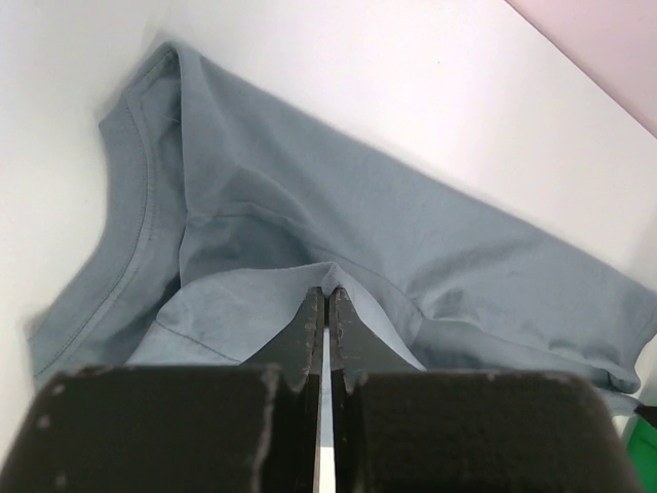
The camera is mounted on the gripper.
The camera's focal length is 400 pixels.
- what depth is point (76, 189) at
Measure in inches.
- approx. 9.6 inches
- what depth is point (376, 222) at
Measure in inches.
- approx. 12.9 inches
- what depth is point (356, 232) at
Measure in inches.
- approx. 12.7 inches
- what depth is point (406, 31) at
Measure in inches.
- approx. 12.1 inches
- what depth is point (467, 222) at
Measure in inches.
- approx. 14.5 inches
